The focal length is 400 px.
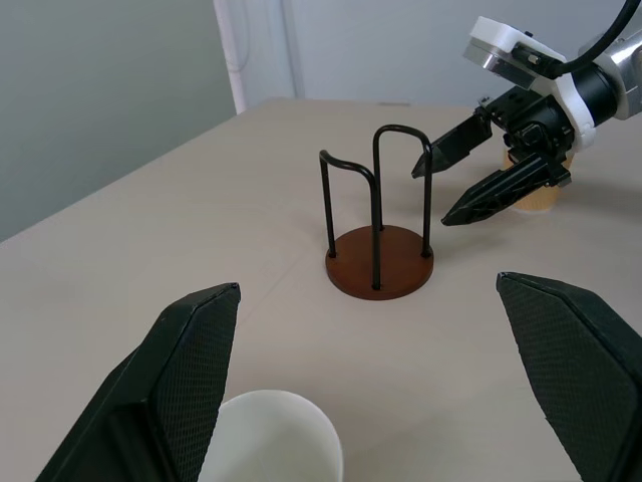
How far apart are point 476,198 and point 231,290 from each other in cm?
24.5

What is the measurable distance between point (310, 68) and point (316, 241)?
61.5 centimetres

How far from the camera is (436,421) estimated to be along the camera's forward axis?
0.243m

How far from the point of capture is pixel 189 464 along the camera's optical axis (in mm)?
70

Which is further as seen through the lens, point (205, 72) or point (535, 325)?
point (205, 72)

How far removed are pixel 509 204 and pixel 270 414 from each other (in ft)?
0.743

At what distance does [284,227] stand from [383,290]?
145 millimetres

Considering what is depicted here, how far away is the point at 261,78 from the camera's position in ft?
3.004

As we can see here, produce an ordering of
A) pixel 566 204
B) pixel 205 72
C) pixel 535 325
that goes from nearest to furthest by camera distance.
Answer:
pixel 535 325 < pixel 566 204 < pixel 205 72

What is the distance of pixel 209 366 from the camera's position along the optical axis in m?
0.080

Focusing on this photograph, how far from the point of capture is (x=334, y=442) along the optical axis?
16.2 cm

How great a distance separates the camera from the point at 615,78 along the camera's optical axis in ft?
0.911

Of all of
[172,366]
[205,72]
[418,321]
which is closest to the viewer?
[172,366]

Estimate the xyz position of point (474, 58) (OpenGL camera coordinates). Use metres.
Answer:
(0.116, 0.141, -0.298)

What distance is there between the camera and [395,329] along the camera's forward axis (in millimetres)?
305

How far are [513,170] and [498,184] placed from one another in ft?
0.048

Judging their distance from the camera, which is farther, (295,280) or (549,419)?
(295,280)

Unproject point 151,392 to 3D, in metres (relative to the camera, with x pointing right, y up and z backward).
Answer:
(-0.026, -0.022, -0.059)

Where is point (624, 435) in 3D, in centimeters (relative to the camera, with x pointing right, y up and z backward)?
(4.7, -3.0, -6.1)

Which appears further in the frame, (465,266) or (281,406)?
(465,266)

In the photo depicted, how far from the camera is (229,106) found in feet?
3.012

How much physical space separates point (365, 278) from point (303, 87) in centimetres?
68.4

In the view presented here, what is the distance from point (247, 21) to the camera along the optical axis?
867 millimetres
